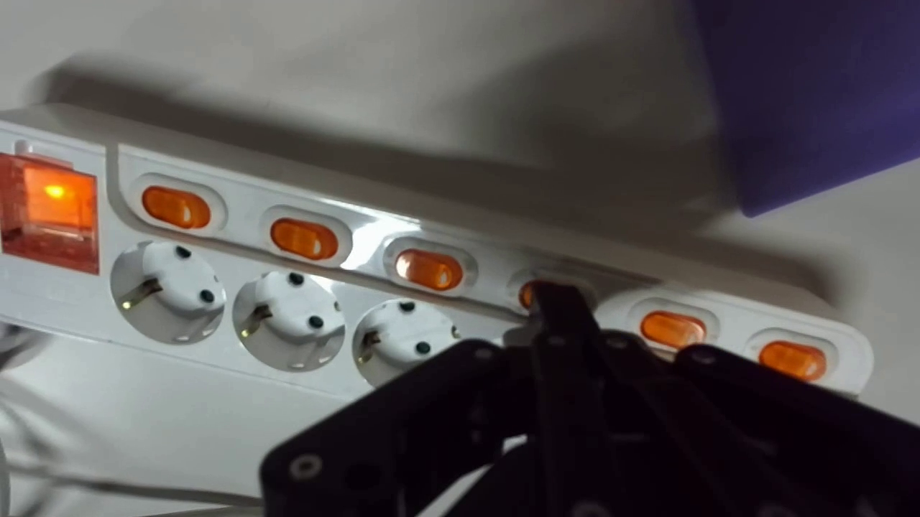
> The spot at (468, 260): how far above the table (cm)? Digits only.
3.5
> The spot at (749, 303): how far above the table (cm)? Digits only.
3.4
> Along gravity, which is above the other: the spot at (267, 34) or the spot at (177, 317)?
spot at (177, 317)
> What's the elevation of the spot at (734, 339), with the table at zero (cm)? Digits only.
3.5
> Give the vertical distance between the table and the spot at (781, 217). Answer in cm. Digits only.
0.0
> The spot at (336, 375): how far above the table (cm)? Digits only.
3.8
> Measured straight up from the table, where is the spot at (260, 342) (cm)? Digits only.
3.2
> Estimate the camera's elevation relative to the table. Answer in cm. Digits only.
19.5
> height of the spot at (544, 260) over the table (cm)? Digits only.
3.5
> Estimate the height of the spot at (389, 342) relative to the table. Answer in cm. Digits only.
2.3
